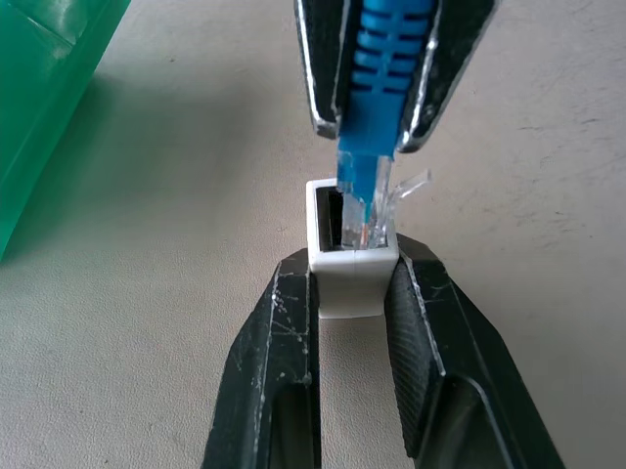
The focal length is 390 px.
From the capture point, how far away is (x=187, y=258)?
113 mm

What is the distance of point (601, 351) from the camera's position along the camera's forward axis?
0.091 metres

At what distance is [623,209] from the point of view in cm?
11.2

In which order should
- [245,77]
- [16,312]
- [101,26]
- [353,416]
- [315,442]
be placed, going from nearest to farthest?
[315,442], [353,416], [16,312], [101,26], [245,77]

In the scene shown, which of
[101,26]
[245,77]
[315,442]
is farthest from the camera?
[245,77]

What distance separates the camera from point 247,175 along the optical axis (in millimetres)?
128

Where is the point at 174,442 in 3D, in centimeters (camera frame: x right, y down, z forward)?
(-3.2, 4.9, 8.9)

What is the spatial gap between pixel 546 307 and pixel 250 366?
0.079 m

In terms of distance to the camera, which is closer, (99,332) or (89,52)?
(99,332)

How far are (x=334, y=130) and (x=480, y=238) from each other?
6.8 centimetres

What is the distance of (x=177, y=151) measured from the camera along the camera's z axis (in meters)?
0.135

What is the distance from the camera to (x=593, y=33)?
0.159m

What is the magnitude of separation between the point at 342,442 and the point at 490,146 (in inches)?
4.02

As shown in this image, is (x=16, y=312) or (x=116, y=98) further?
(x=116, y=98)

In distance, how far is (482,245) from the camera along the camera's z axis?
108 millimetres

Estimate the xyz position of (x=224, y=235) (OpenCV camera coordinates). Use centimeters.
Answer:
(-2.7, 0.0, 11.6)

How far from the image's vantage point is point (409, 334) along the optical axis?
2.67 inches

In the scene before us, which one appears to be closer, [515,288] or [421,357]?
[421,357]

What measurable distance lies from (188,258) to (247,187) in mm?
30

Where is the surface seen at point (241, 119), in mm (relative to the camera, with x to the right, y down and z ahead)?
(-26, -42, 141)

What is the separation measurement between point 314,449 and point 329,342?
1.28 inches

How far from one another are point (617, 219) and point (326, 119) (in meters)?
0.101

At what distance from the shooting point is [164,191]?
0.415ft
